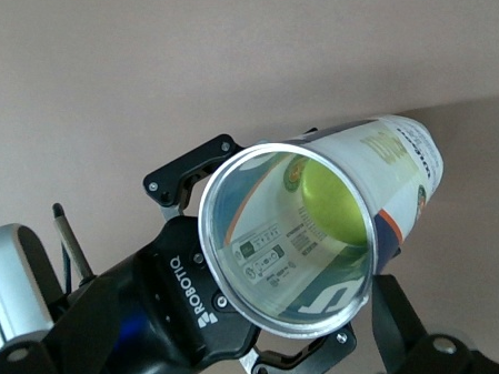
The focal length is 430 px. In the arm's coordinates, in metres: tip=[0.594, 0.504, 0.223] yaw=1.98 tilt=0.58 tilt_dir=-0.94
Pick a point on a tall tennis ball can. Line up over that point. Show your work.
Tall tennis ball can: at (307, 214)
Where the gripper would land: (343, 199)
Gap right in the picture ~ -0.019 m
Gap up in the picture ~ -0.011 m
Picture right, in the arm's axes = (cos(yaw), sin(yaw)) = (cos(1.98), sin(1.98)) = (-0.398, 0.917)
Picture up, in the arm's axes = (-sin(yaw), cos(yaw)) = (-0.917, -0.398)
Move = gap right * picture right + gap up * picture up = -0.019 * (-0.398, 0.917) + (-0.011) * (-0.917, -0.398) = (0.018, -0.013) m
New position = tip + move = (0.594, 0.504) + (0.018, -0.013) = (0.612, 0.491) m
Distance to move = sqrt(0.018**2 + (-0.013)**2) = 0.022 m
Lined up to begin with (within 0.02 m)? 0.022 >= 0.02, so no
